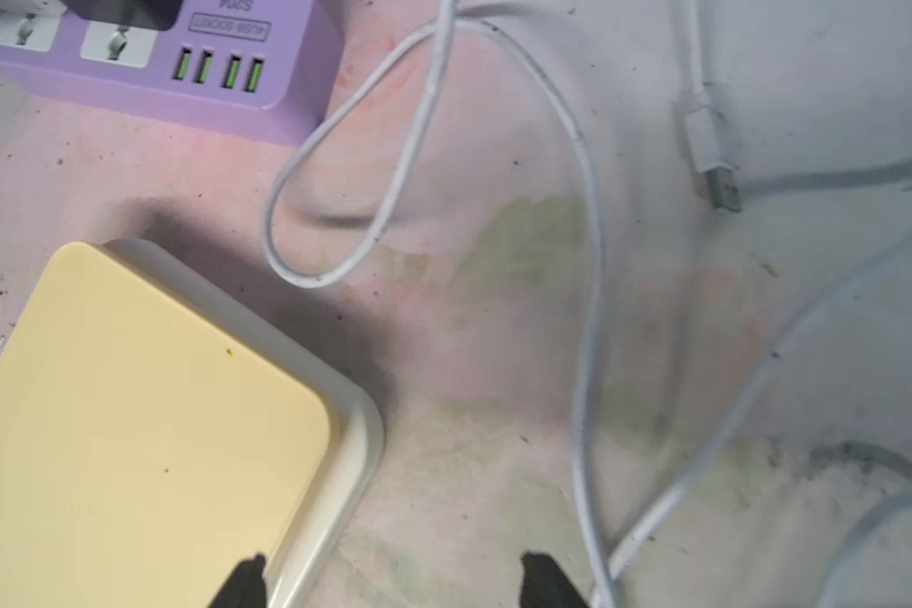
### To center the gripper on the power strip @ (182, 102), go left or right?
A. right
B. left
B. left

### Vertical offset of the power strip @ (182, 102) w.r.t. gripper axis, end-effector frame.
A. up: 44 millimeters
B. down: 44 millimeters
A. up: 44 millimeters

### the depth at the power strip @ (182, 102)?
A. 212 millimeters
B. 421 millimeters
A. 212 millimeters

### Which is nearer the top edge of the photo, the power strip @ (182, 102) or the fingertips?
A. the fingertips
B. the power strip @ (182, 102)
B. the power strip @ (182, 102)

